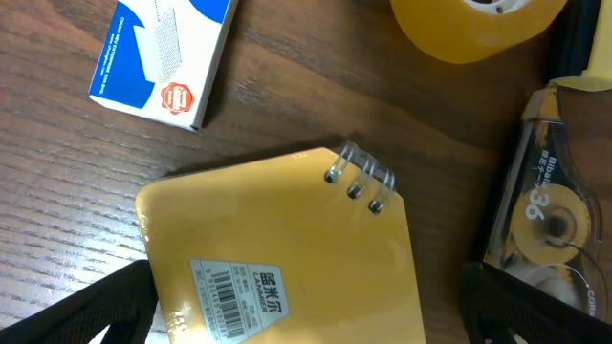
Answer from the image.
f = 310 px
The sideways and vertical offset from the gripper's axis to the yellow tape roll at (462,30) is 5.0 cm to the right and 7.1 cm up.
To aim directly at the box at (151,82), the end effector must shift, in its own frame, up.
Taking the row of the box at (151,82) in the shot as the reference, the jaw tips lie below it.
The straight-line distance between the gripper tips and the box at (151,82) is 7.3 cm.
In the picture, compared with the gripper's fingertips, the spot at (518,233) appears higher.
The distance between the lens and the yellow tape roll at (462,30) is 9.8 cm.
